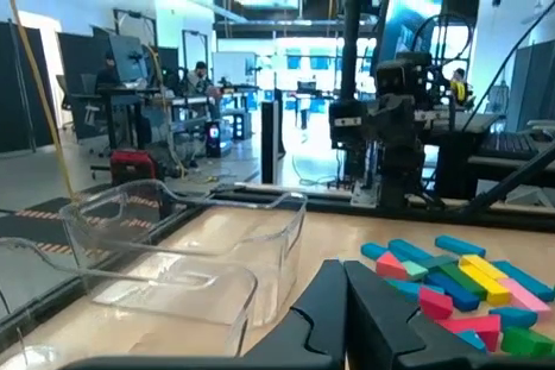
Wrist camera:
Looking at the image, how far left or right of the fingertips is the yellow block located at <499, 295>?
A: 0.217 m to the right
B: 0.217 m to the left
A
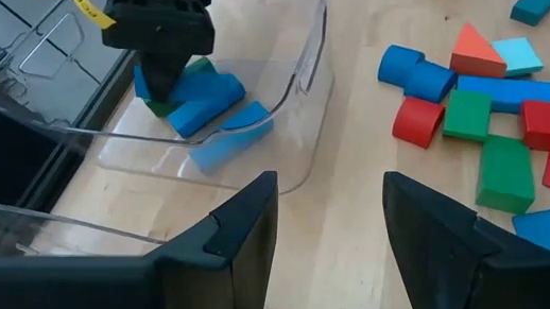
Looking at the image, how far left or right of the fingertips is the short blue block located at <429, 81>?
A: 0.094 m to the left
B: 0.094 m to the right
B
